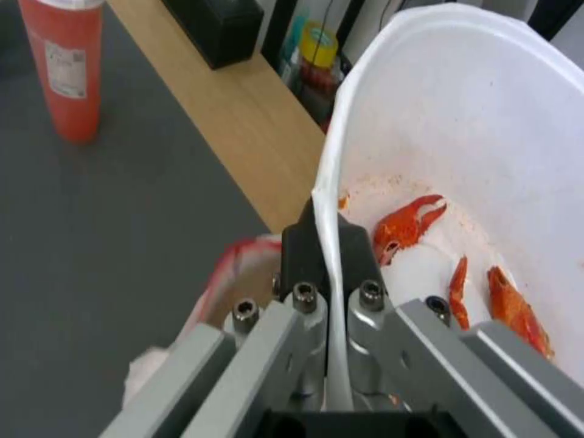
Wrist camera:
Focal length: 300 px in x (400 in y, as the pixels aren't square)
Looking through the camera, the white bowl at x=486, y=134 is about 18.7 centimeters away.
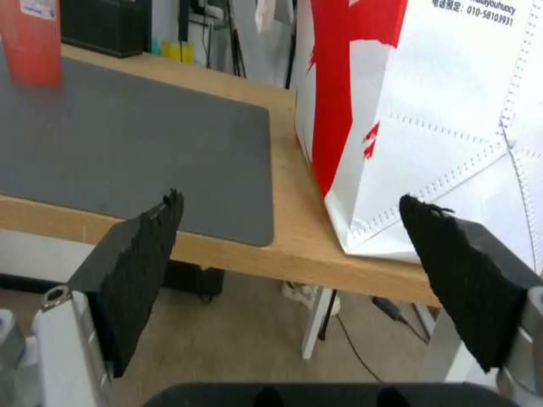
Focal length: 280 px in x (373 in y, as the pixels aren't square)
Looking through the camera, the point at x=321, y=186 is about 26.8 centimeters away.
